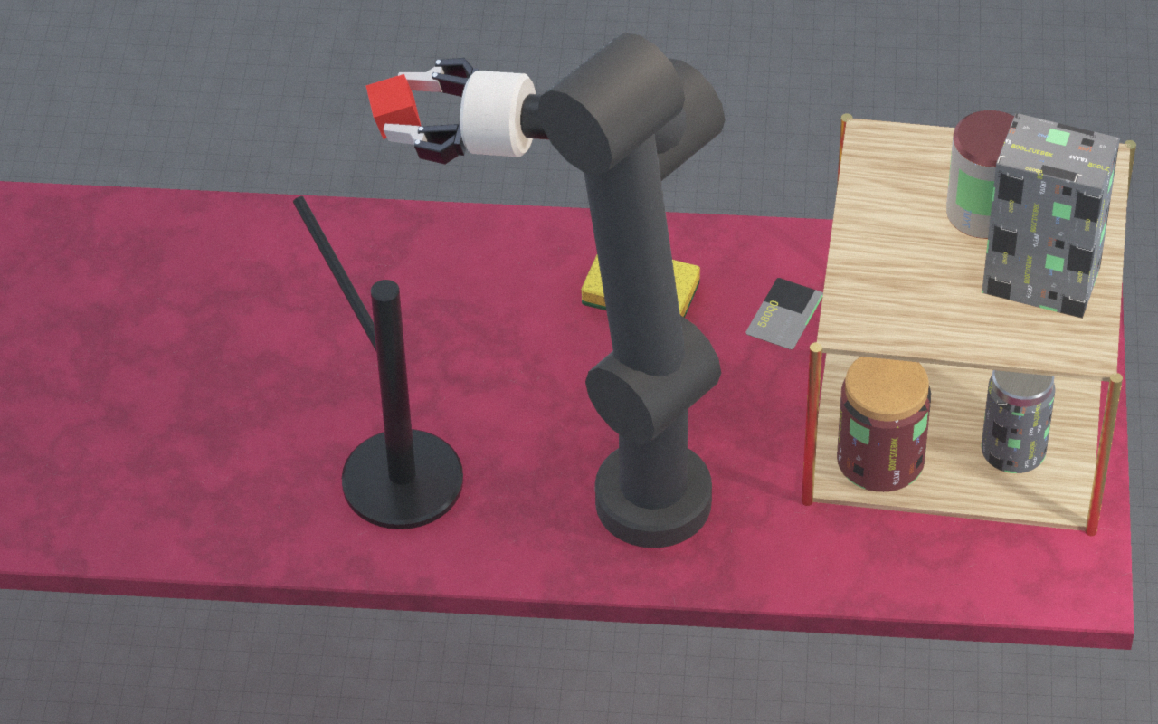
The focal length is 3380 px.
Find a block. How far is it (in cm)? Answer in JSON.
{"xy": [393, 103], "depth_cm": 324.4}
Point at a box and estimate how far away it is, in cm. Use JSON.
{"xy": [1049, 214], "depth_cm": 311.6}
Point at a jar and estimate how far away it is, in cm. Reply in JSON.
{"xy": [883, 423], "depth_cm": 328.5}
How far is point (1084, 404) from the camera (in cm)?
343.7
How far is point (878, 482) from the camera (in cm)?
335.1
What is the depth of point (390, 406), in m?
3.283
